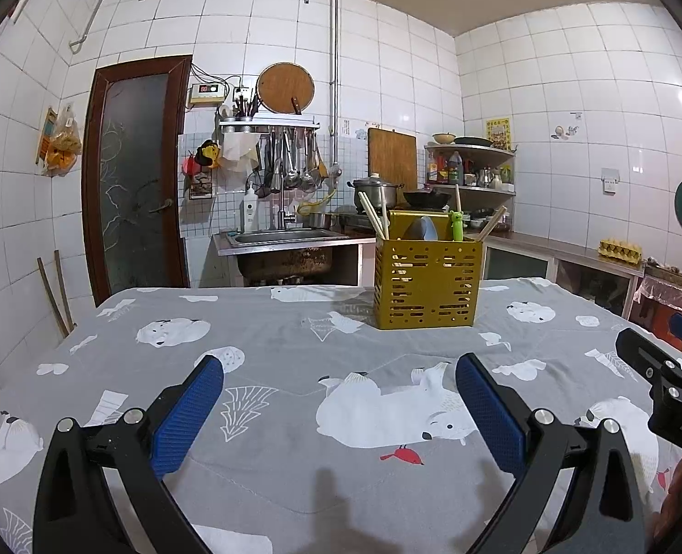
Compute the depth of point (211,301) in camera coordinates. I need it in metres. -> 0.471 m.
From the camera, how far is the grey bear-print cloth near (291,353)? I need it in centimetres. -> 32.6 cm.
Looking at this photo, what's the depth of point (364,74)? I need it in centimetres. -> 163.3 cm.
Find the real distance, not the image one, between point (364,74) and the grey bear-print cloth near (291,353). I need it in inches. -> 79.6 in.
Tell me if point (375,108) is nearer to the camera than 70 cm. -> Nope.
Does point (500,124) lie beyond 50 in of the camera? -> Yep.
